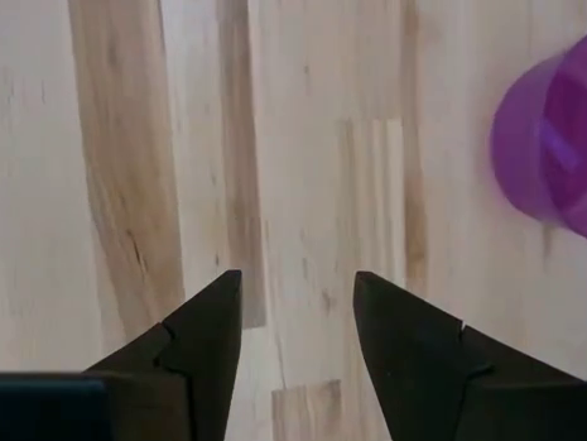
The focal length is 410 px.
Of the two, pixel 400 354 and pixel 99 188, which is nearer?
pixel 400 354

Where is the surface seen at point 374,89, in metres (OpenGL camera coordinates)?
(0.046, 0.076, -0.242)

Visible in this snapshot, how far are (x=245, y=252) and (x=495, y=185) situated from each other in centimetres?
16.7

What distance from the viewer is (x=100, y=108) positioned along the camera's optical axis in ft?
0.66

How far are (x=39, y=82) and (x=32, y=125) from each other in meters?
0.02

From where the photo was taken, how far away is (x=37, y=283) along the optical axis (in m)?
0.20

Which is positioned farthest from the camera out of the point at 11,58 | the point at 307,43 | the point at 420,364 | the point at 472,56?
the point at 472,56

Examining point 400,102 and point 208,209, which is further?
point 400,102

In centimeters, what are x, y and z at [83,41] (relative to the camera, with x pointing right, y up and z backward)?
(-10.4, 8.9, -19.6)

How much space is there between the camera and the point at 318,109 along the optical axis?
9.20 inches

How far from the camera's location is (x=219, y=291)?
9.1 centimetres

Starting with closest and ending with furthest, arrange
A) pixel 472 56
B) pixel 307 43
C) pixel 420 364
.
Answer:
pixel 420 364, pixel 307 43, pixel 472 56

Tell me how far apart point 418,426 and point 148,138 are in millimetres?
185

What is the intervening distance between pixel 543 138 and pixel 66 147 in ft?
0.94

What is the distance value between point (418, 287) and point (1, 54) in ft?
0.86

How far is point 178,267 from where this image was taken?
0.717 feet

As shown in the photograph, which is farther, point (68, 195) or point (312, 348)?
point (312, 348)

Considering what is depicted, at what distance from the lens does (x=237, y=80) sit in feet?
0.72

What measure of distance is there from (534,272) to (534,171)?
94mm

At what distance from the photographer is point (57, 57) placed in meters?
0.19

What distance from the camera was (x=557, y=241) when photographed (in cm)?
29.1

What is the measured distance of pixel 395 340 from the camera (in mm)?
82

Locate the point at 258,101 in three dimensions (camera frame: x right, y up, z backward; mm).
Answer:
(-20, 65, -224)
